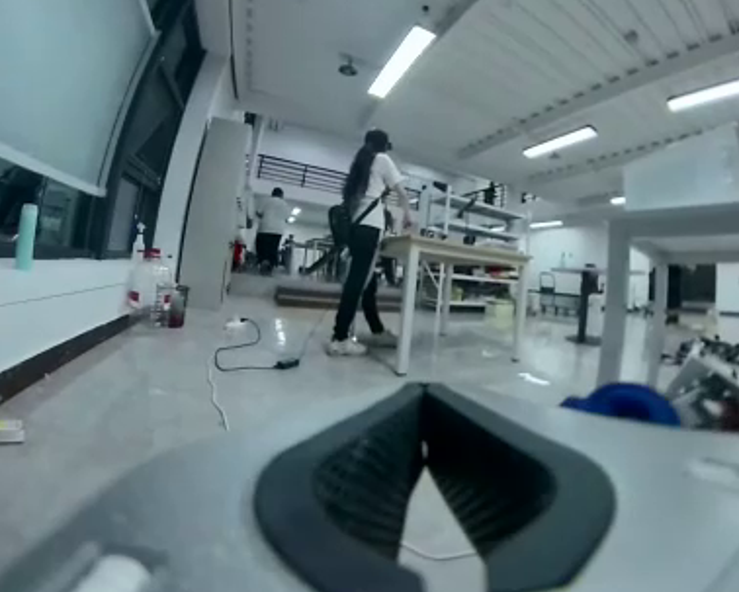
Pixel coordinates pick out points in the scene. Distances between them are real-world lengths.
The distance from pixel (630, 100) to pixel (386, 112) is 3.09 meters.
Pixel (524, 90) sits 2.48 meters from the camera.
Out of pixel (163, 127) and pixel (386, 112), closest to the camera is pixel (163, 127).
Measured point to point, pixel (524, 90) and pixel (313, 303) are 3.46 meters apart.
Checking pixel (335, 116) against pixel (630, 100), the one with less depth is pixel (630, 100).
